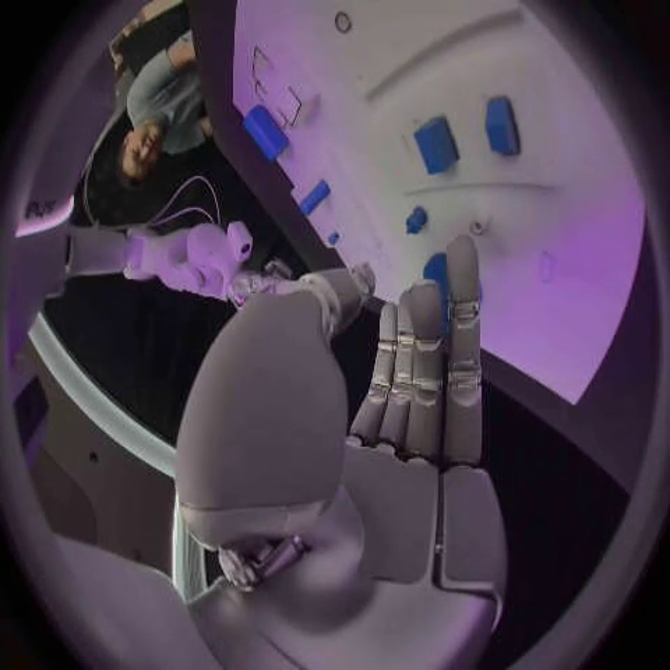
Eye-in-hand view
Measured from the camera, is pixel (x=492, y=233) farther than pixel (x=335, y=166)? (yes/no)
No

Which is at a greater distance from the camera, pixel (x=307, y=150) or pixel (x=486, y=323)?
pixel (x=307, y=150)

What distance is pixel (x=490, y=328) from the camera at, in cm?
15.5

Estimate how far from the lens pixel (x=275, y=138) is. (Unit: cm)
18.2

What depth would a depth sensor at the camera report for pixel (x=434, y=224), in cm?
13.4

